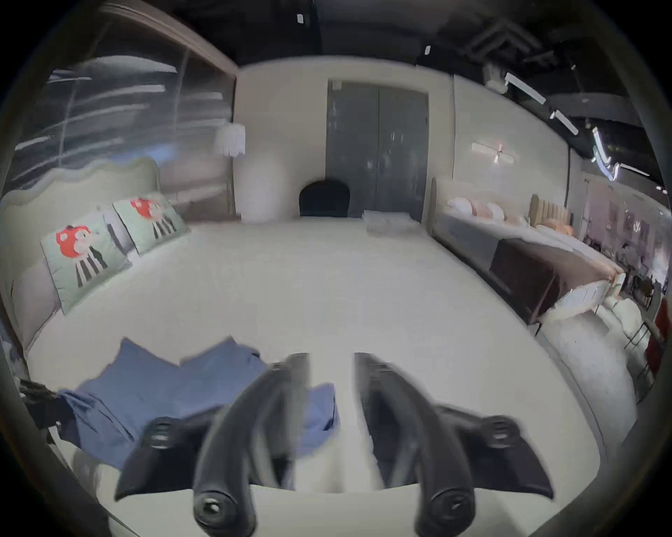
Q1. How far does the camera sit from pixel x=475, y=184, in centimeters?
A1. About 231 cm.

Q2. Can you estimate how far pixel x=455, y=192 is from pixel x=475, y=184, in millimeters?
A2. About 461 mm, straight-line.

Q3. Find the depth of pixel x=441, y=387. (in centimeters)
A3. Depth: 24 cm.

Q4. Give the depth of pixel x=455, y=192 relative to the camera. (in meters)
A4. Its depth is about 2.31 m.

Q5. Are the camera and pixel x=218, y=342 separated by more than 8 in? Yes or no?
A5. yes

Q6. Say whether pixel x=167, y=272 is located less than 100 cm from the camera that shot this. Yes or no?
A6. yes

